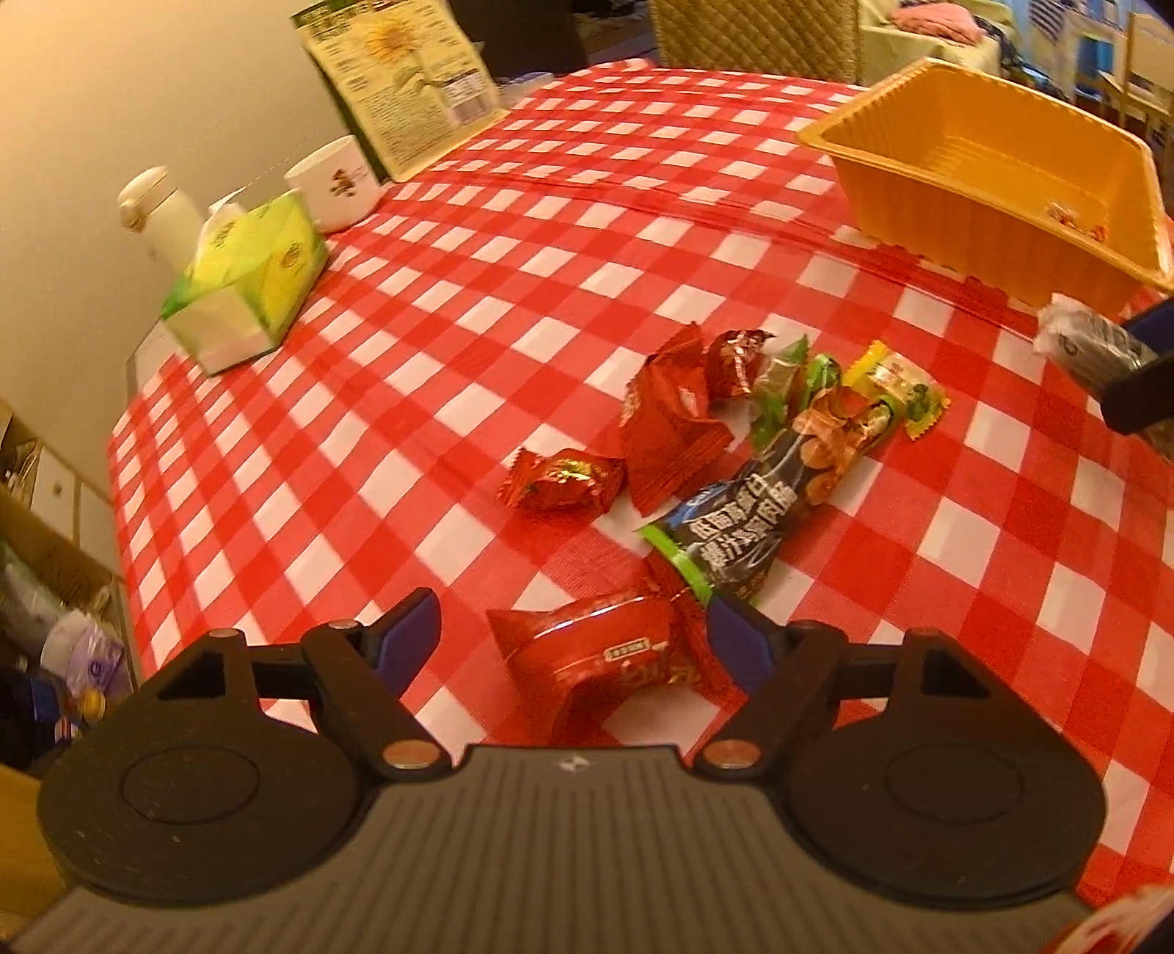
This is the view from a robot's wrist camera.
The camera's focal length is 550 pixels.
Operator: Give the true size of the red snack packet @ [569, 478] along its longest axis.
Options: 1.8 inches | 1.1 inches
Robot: 1.8 inches
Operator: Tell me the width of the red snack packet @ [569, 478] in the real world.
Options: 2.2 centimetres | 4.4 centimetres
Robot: 2.2 centimetres
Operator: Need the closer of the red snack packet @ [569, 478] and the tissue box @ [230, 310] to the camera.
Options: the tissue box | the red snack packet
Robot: the red snack packet
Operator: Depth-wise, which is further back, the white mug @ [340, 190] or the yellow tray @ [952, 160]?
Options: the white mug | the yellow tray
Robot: the white mug
